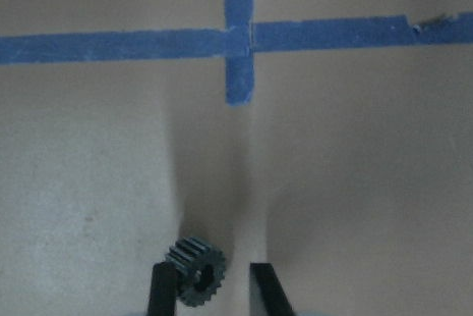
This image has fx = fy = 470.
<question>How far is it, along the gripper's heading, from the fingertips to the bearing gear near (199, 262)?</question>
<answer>0.8 cm</answer>
